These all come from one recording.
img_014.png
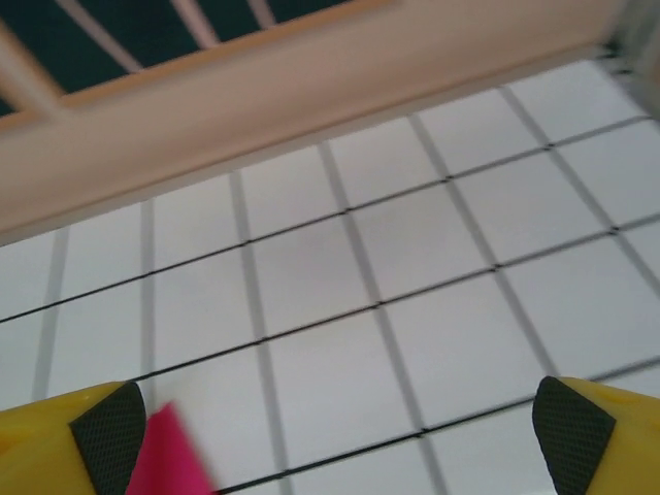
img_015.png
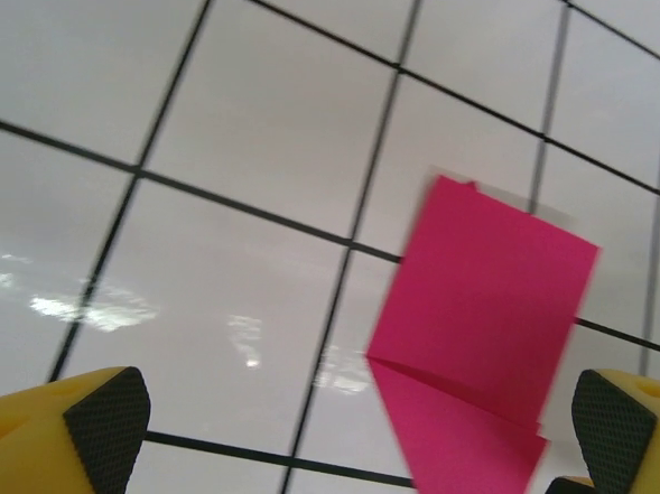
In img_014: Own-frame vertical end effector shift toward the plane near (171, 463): down
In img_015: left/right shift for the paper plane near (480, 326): right by 6.3 cm
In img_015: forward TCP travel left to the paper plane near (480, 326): 11.3 cm
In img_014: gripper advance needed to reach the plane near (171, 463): 12.9 cm
